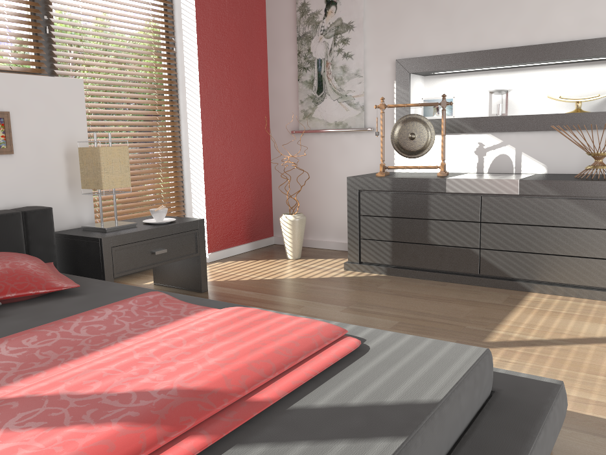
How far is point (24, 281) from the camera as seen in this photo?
2036 millimetres

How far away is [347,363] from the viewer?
4.65 ft

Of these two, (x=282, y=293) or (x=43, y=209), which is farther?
(x=282, y=293)

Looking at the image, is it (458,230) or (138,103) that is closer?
(458,230)

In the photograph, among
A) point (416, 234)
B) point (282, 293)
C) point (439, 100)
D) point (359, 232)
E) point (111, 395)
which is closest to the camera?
point (111, 395)

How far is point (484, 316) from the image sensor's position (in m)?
2.74

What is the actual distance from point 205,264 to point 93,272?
698 mm

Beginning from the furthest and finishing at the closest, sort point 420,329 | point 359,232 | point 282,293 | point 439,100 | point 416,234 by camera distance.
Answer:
1. point 439,100
2. point 359,232
3. point 416,234
4. point 282,293
5. point 420,329

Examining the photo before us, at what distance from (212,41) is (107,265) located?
1983 millimetres

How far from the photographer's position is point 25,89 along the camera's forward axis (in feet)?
9.11

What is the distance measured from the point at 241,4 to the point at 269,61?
485 millimetres

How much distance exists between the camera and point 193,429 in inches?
42.0

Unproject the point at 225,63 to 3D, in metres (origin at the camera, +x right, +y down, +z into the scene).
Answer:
(-0.56, -1.18, 4.13)

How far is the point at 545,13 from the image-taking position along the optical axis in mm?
3423

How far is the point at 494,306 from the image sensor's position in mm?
2890

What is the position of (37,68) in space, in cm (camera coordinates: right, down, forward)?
(-147, -88, 316)

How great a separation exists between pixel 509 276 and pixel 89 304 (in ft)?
7.35

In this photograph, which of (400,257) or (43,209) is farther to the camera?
(400,257)

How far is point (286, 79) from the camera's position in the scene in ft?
14.7

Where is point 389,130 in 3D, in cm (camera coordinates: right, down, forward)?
(61, -69, 407)

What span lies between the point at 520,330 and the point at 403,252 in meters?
1.09

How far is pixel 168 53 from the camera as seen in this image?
3.96 meters

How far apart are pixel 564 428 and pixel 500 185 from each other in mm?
1704
